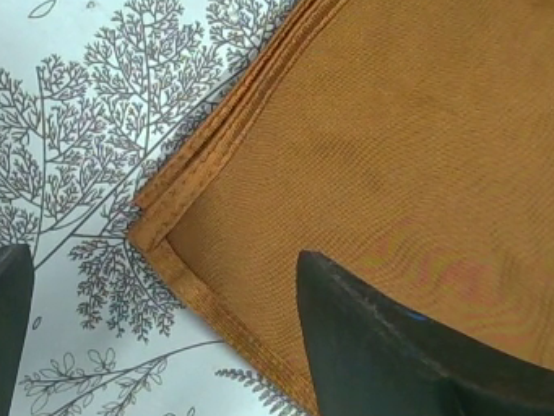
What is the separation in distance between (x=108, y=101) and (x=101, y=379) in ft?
0.262

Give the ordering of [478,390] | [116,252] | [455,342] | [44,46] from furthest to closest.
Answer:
1. [116,252]
2. [44,46]
3. [455,342]
4. [478,390]

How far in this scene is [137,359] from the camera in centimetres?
18.5

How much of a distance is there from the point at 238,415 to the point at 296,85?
106 millimetres

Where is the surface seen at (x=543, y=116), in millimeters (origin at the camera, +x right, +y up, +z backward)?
(91, 32, -238)

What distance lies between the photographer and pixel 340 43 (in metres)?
0.192

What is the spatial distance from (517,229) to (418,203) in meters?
0.047

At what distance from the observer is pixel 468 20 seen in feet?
0.699

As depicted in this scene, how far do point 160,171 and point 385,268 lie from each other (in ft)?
0.287

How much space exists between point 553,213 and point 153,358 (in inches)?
6.16

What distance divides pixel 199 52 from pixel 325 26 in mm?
40

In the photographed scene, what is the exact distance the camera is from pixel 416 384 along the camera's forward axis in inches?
3.28

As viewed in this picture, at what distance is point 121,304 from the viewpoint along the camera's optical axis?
17.8 cm

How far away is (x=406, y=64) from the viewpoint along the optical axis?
205 mm

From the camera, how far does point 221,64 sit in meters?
0.177

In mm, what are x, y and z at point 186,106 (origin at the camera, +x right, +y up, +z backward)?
(-25, 28, -174)

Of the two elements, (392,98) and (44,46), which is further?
(392,98)

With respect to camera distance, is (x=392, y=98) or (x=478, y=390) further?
(x=392, y=98)

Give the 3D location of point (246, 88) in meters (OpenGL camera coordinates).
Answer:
(-0.009, 0.034, -0.182)

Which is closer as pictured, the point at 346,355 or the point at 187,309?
the point at 346,355

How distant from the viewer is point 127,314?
18.0 cm

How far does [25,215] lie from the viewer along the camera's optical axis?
0.158 m

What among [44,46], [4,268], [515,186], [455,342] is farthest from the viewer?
[515,186]
